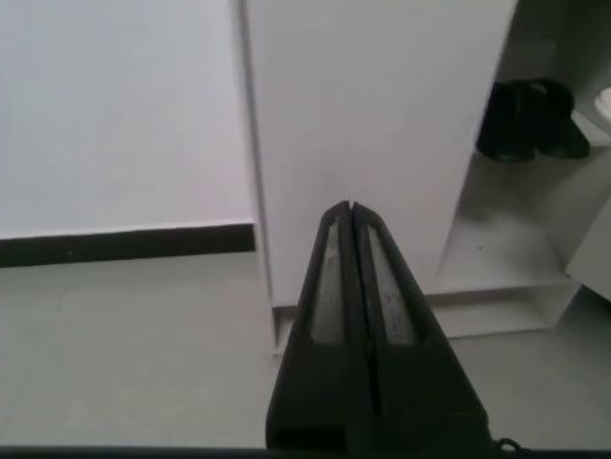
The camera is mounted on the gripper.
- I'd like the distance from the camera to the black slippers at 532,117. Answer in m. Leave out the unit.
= 0.518
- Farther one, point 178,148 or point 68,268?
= point 68,268
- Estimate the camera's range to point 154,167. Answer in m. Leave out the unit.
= 0.682
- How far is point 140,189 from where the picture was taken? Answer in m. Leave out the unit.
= 0.707
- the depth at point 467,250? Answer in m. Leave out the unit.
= 0.634
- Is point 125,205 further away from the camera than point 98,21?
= yes
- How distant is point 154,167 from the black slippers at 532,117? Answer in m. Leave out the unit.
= 0.557
